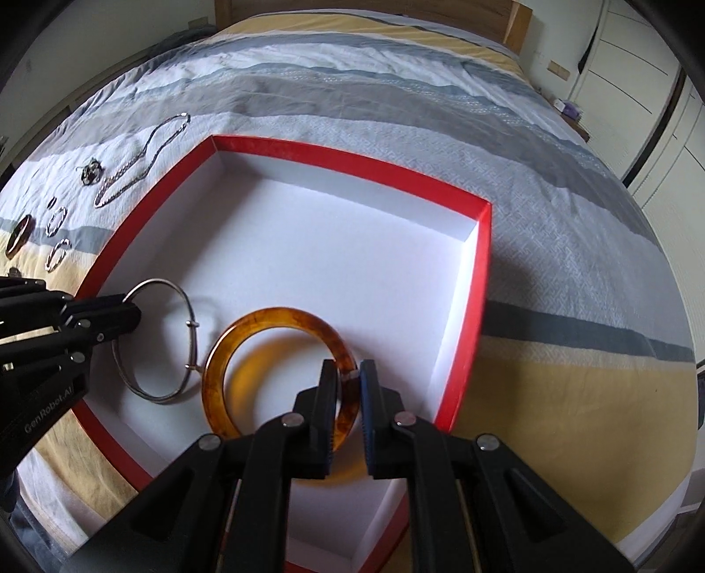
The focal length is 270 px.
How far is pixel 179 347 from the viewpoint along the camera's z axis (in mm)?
124

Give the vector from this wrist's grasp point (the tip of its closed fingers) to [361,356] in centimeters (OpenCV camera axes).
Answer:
(0.5, -0.7, 0.1)

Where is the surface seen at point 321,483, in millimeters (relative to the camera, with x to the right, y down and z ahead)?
(-12, 83, 100)

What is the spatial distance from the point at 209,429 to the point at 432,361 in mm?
116

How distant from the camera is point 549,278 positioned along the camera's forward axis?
158 mm

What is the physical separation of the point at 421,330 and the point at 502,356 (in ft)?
0.168

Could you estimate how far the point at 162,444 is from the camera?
9.8 centimetres

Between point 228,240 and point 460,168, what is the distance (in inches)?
7.73

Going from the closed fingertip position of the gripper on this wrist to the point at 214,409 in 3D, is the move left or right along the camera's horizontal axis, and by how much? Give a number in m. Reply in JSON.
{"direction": "left", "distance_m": 0.063}

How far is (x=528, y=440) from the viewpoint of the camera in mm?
109

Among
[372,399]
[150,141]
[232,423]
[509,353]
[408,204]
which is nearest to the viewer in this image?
[372,399]

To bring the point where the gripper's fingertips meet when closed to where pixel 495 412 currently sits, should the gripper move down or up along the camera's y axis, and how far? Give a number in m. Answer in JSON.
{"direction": "down", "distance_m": 0.024}

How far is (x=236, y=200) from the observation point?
0.569 feet

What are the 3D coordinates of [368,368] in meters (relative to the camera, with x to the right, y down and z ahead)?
(0.008, 0.028, 0.105)

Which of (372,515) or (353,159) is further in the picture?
(353,159)

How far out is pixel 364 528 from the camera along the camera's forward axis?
0.089m

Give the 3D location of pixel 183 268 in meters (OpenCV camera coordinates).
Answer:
(-0.102, -0.017, 0.145)

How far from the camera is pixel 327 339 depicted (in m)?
0.113

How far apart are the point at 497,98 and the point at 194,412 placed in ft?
2.221

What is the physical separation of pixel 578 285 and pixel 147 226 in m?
0.325

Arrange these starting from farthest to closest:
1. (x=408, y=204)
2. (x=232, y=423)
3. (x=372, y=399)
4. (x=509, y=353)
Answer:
(x=408, y=204), (x=509, y=353), (x=232, y=423), (x=372, y=399)

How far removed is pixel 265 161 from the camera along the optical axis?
0.164 metres

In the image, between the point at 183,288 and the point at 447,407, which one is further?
the point at 183,288

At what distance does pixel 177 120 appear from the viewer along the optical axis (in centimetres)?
23.7

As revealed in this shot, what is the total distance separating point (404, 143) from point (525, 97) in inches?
28.39

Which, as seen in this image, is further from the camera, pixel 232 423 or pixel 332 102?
pixel 332 102

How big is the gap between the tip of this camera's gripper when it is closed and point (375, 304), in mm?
38
